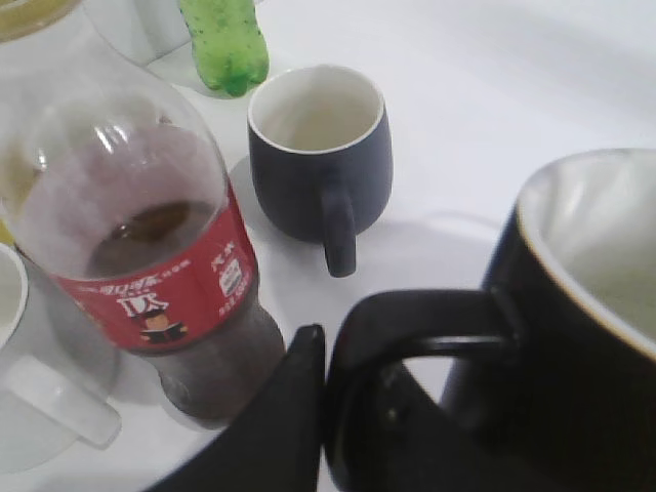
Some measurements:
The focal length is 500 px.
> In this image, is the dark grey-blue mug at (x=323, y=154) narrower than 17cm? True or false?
true
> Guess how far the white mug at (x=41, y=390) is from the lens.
roughly 20.8cm
